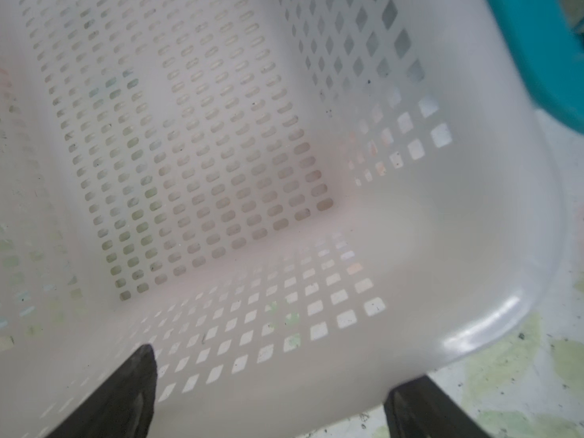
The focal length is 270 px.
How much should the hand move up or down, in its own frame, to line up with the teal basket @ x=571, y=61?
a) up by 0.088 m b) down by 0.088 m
a
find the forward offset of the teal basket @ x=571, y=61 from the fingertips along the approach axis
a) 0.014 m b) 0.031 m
a
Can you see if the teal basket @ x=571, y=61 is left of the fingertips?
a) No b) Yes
a
